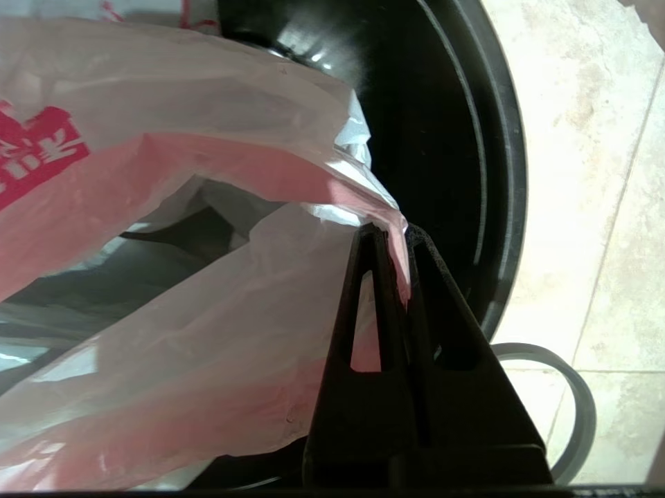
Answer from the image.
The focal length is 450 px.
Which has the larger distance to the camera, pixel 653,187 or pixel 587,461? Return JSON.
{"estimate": "pixel 587,461"}
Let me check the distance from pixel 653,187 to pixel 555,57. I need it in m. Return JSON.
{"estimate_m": 0.189}
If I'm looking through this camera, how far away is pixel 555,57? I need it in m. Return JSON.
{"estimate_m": 0.402}
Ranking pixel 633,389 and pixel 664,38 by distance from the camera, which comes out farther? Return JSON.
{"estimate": "pixel 633,389"}
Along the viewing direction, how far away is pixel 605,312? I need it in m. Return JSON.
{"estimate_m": 0.501}
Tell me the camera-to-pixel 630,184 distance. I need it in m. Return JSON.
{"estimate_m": 0.454}
